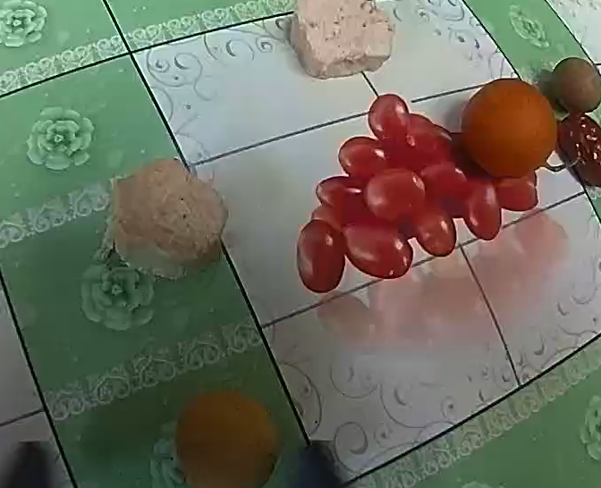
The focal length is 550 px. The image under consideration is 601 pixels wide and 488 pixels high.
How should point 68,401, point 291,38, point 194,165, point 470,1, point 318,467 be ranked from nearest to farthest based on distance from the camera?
point 318,467, point 68,401, point 194,165, point 291,38, point 470,1

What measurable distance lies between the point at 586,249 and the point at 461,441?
0.085 meters

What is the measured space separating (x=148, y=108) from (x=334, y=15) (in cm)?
6.4

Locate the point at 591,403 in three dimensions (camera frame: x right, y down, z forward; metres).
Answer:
(0.099, 0.048, 0.159)

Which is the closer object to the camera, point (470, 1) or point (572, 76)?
point (572, 76)

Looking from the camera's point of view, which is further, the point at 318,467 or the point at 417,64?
the point at 417,64

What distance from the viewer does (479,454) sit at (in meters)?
0.144

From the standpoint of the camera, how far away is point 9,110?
5.69 inches

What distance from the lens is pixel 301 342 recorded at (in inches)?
5.56

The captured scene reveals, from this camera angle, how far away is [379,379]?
0.143m

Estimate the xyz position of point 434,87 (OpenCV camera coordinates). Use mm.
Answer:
(48, -54, 183)

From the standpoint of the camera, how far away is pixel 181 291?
138 mm

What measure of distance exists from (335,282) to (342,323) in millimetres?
11

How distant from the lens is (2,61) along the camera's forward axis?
0.492 feet

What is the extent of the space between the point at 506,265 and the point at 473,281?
1.5 centimetres

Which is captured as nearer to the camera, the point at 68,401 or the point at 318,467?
the point at 318,467

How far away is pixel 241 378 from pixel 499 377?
77 mm

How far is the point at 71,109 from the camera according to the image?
0.149 metres

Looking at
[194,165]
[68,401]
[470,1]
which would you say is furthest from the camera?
[470,1]

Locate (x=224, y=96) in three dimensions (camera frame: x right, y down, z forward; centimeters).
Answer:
(-2.2, -4.5, 16.2)

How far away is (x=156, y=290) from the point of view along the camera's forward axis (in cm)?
13.7

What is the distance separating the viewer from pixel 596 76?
0.183m

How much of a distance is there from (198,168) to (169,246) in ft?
0.111
